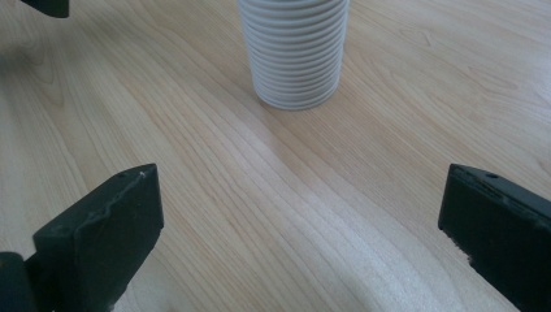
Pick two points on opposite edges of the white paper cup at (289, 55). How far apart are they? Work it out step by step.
Physical span ~ 6.6 cm
Edge pixels: (248, 55), (342, 55)
Apparent span = 342 - 248 = 94 px
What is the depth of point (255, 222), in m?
0.180
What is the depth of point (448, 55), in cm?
24.0
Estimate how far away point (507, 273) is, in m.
0.067
